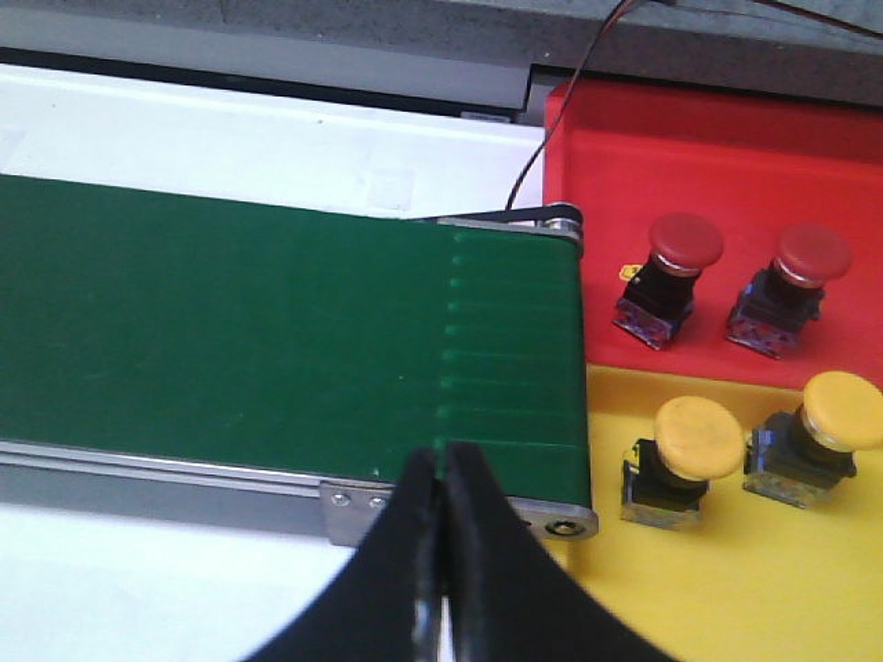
Measured from the camera, the closer of the round yellow mushroom-cap push button located at (700, 442) and the red tray located at (639, 152) is the round yellow mushroom-cap push button.
The distance from the camera to the yellow tray located at (774, 579) is 13 inches.
